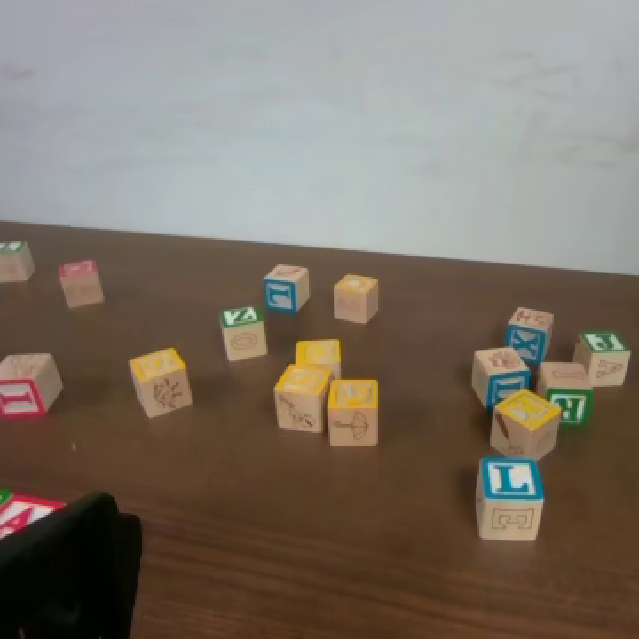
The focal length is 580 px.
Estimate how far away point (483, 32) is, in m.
0.524
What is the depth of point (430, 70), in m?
0.547
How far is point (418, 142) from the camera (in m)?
0.582
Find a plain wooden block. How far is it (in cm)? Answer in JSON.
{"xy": [302, 384], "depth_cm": 37.2}
